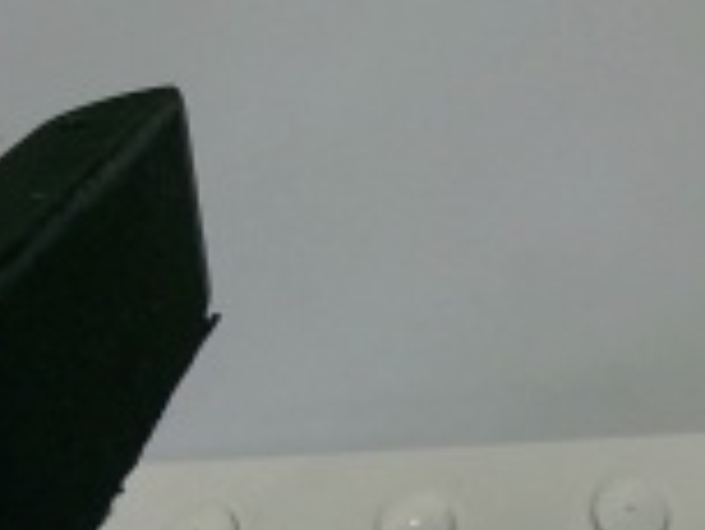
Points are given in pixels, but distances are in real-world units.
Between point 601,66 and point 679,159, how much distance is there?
4.7cm

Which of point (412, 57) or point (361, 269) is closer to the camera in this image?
point (361, 269)

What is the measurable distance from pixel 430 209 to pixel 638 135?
2.69 inches

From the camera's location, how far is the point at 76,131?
9.5 cm

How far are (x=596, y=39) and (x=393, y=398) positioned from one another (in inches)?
5.75

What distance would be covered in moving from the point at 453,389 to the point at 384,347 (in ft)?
0.07

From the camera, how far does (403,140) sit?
12.13 inches

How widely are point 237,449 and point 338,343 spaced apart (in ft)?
0.12

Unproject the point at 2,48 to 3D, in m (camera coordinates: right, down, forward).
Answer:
(-0.116, -0.074, 0.361)

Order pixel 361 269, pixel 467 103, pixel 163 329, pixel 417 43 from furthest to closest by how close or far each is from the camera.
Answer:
1. pixel 417 43
2. pixel 467 103
3. pixel 361 269
4. pixel 163 329

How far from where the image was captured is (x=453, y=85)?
1.049 ft

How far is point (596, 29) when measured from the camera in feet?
1.07

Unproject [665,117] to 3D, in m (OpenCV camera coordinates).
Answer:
(0.097, -0.046, 0.298)

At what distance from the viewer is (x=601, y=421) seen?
24.2 centimetres

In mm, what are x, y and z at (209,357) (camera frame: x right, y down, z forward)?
(-35, 23, 272)

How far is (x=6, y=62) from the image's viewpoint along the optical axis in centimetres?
35.6

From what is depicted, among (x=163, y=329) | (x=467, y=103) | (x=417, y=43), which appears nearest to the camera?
(x=163, y=329)

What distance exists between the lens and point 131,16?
1.192ft

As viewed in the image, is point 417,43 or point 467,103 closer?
point 467,103

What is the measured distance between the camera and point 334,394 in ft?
0.85

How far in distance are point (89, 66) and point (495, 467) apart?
0.21m

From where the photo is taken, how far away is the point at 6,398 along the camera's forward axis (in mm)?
76
